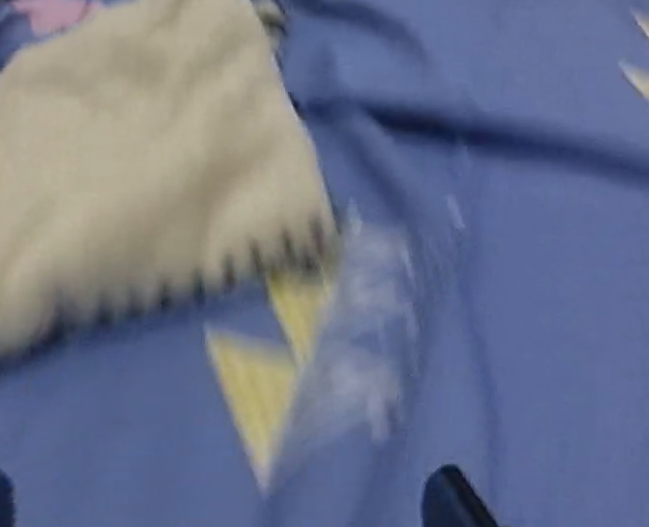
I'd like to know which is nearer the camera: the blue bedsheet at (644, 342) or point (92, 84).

blue bedsheet at (644, 342)

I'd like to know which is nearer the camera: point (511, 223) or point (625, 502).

point (625, 502)

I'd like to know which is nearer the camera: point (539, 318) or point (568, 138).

point (539, 318)

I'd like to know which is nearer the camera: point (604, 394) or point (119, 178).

point (604, 394)

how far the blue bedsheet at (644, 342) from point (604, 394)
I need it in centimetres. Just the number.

3.5

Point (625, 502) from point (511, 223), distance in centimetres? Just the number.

14.5

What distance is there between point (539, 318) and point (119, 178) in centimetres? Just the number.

20.5

